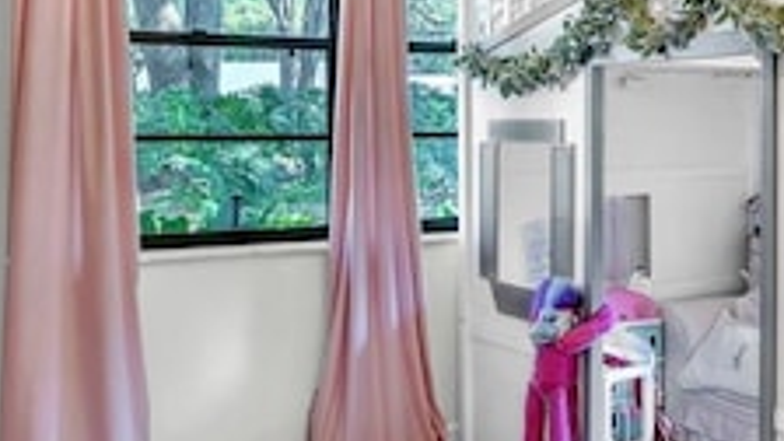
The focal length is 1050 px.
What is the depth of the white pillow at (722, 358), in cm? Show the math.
Edges: (674, 373), (759, 373)
True size ≈ 28.7 cm
Size in pixels = 759 − 674 = 85 px
Distance = focal length × true size / size in pixels = 1050 × 28.7 / 85 = 354.5 cm
